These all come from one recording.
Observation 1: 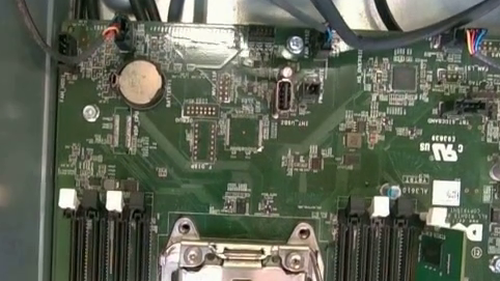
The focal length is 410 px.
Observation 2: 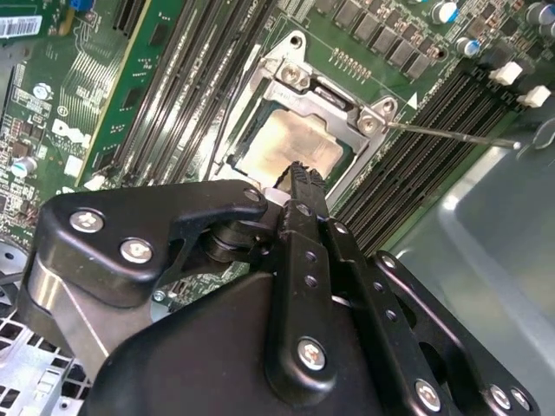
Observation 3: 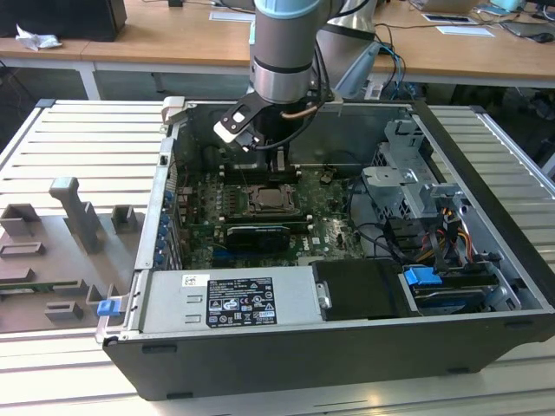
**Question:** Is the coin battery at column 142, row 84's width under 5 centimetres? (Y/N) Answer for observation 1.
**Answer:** Y

